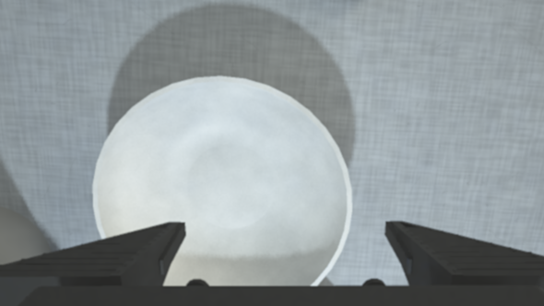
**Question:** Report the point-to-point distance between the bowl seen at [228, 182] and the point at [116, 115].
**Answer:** 3.6 inches

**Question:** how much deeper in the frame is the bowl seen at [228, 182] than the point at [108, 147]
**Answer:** 1.8 inches

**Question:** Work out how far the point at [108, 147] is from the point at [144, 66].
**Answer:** 2.6 inches

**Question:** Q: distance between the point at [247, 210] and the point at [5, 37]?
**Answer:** 7.9 inches

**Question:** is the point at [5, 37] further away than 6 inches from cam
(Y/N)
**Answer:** Y

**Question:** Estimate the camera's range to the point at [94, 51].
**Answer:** 10.4 inches

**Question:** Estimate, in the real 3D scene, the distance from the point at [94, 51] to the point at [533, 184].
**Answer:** 12.7 inches

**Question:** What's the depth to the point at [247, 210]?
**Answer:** 11.1 inches

